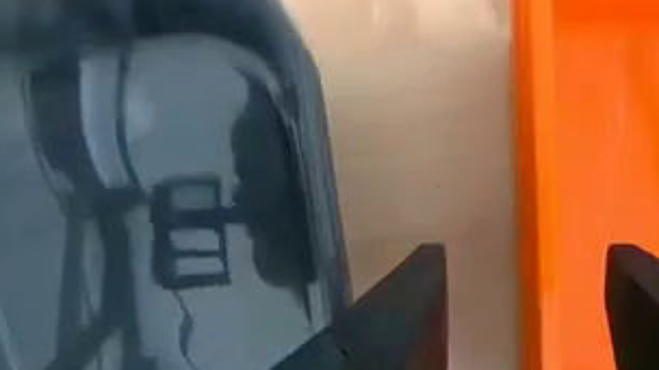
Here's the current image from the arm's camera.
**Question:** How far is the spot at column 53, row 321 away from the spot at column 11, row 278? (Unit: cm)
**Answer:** 2.0

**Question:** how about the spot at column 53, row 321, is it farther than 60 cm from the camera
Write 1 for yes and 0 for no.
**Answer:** 0

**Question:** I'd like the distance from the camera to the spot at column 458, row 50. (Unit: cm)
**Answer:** 26.4

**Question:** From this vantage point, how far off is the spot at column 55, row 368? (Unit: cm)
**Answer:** 27.3

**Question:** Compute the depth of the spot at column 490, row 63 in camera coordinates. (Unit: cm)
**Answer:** 26.4

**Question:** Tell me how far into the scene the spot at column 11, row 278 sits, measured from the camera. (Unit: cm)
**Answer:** 27.1

